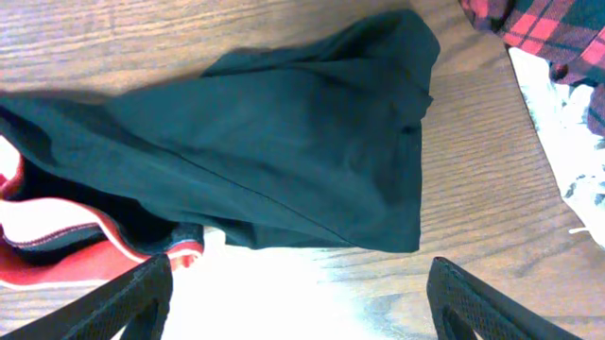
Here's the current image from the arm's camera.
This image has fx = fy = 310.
- wrist view, how much up or down to line the jaws with the red-and-black plaid garment at (547, 27)?
- up by 0.07 metres
- Is the white cloth at (567, 150) less than 0.6 metres from where the fingers end? Answer yes or no.
- yes
- What's the left-right separation from the fingertips to the red-and-black plaid garment at (547, 27)?
- right by 0.18 metres
- How big is the gap between the gripper tips and the long black soft-fabric trousers at (283, 142)?
- 0.15 metres
- Question for the scene: gripper goes 0.2 metres ahead in its facing direction — is the red-and-black plaid garment at (547, 27) still beyond it? Answer yes or no.
- no
